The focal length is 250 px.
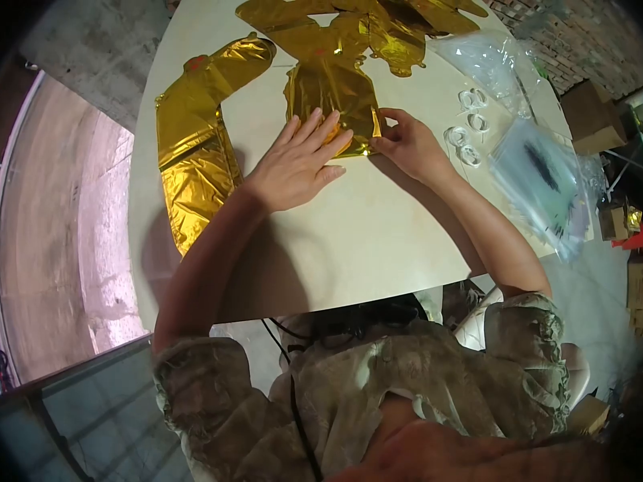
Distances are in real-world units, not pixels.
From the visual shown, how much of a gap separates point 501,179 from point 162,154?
585 mm

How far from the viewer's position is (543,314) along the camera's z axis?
0.208 m

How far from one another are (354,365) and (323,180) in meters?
0.234

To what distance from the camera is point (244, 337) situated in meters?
1.132

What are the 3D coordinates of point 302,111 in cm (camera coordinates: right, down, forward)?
(-3.1, -19.8, 34.2)

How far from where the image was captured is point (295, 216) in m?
0.335

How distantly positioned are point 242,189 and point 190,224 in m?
0.127

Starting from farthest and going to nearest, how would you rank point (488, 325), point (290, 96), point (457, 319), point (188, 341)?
point (457, 319) → point (290, 96) → point (488, 325) → point (188, 341)

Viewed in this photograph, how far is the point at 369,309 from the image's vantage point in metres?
0.396

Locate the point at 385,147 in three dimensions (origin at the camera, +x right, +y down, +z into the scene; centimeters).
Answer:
(8.3, -12.5, 30.4)

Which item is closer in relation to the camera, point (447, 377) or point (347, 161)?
point (447, 377)

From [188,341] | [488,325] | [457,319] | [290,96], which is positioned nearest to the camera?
[188,341]

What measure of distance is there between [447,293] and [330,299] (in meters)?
0.967

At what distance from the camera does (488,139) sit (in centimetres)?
34.4

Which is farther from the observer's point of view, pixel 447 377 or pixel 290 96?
pixel 290 96

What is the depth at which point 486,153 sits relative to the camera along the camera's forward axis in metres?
0.342

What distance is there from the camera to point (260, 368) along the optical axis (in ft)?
3.742

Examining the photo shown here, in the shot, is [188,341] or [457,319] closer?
[188,341]

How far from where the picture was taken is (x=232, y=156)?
35.0 centimetres

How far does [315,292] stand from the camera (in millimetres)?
331

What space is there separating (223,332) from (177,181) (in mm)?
1013

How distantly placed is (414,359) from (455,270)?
14.8 cm

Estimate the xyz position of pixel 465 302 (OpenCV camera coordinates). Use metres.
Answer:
(0.717, 0.301, 1.063)
